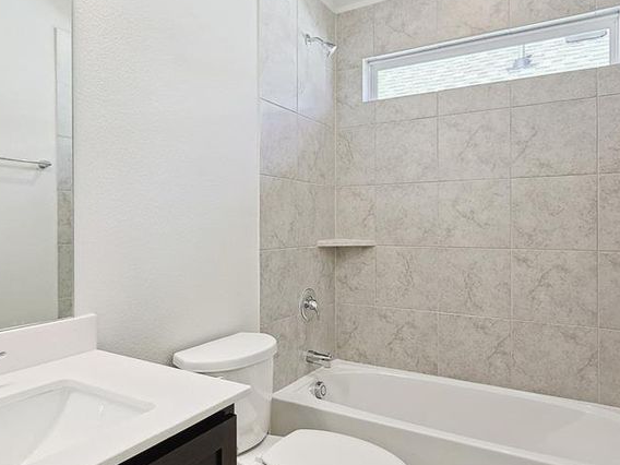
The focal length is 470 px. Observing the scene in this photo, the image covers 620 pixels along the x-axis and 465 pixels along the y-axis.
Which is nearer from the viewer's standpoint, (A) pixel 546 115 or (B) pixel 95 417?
(B) pixel 95 417

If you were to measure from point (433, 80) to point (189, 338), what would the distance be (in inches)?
74.1

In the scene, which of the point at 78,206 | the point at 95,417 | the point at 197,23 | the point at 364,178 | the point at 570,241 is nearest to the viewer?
the point at 95,417

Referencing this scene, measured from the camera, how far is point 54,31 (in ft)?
3.89

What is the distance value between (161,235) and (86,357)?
0.48 m

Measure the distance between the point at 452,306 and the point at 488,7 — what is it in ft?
4.98

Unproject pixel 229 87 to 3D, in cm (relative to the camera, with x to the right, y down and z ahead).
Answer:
(-33, -59, 189)

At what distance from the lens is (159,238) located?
153 centimetres

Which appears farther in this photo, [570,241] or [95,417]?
[570,241]

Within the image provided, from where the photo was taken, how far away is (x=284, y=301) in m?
2.25

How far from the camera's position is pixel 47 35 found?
1.18 metres

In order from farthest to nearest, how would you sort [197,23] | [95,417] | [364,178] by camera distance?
[364,178] > [197,23] > [95,417]

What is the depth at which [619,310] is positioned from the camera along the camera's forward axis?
2221 mm

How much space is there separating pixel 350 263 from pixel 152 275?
4.80 feet

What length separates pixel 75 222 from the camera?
1.24 meters

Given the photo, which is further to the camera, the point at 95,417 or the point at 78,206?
the point at 78,206

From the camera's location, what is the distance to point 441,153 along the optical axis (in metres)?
2.54

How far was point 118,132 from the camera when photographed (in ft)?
4.48

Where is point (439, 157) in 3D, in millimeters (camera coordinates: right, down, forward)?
(666, -392, 2547)

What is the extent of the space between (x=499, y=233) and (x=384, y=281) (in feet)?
2.07

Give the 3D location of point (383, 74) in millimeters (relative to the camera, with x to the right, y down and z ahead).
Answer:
(415, -908, 2762)

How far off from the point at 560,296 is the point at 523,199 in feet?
1.57

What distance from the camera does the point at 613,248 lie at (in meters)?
2.23
